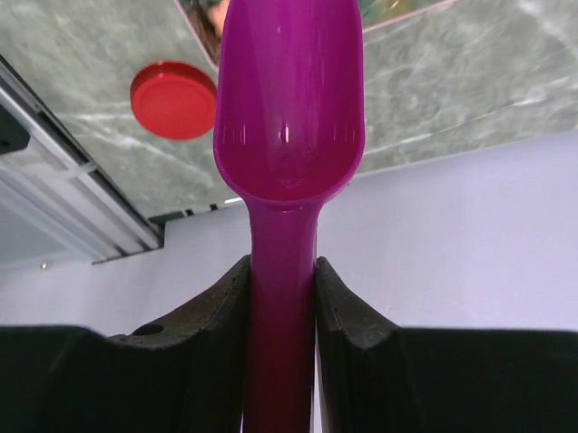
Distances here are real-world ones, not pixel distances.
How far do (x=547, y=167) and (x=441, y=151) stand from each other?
146mm

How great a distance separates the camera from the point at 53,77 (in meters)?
0.242

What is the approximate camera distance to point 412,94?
305 mm

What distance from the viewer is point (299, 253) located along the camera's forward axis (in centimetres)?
12.2

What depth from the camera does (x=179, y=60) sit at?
0.246 metres

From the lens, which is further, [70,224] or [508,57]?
[70,224]

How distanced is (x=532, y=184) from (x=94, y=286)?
0.530m

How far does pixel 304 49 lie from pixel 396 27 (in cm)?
15.1

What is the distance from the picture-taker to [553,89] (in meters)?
0.325

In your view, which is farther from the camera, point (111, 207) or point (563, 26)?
point (111, 207)

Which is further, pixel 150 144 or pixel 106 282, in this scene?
pixel 106 282

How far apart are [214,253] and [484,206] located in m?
0.317

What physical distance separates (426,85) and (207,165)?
8.18 inches

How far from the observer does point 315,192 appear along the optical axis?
125 millimetres

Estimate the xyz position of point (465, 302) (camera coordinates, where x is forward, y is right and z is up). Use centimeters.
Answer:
(35.1, 17.6, -8.6)

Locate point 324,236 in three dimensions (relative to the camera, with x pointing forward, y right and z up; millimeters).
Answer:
(411, 41, -23)

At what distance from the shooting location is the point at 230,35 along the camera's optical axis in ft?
0.462

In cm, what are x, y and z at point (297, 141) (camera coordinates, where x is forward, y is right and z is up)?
(13.5, 0.3, 2.8)

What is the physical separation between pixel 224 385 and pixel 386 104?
284mm

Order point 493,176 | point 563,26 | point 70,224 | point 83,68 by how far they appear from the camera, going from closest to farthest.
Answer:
1. point 83,68
2. point 563,26
3. point 70,224
4. point 493,176

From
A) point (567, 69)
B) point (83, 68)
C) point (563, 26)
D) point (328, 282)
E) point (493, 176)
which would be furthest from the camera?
point (493, 176)

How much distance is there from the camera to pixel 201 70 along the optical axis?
0.255 metres

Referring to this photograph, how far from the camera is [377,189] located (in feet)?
1.354
